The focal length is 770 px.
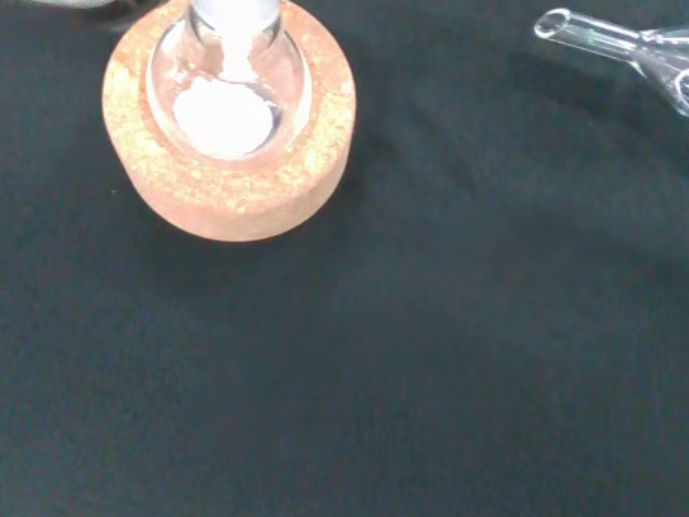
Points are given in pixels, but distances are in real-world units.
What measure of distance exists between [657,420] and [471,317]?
7.0 cm

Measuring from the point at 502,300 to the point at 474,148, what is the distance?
57 mm

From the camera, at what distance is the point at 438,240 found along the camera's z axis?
26.8 cm

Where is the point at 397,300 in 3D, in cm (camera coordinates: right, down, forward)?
(1.8, 1.4, 26.1)

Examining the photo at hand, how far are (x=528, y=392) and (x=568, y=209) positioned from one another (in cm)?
6.8

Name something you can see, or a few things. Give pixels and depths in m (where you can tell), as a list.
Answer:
- glass scoop [676,58]
- flask [231,84]: 0.226 m

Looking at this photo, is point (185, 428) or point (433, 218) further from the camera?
point (433, 218)

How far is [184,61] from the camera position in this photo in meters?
0.229

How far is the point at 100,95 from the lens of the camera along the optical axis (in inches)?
10.75

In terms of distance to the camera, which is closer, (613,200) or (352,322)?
(352,322)

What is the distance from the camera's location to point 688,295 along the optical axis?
27.0 centimetres

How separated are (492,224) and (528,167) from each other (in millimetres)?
27

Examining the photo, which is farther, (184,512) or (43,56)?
(43,56)

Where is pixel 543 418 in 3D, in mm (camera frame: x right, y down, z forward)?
(66, 53, 253)

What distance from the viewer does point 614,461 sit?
251 millimetres

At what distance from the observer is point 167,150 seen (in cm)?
23.6

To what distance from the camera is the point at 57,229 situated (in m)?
0.258

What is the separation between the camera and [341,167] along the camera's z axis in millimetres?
263
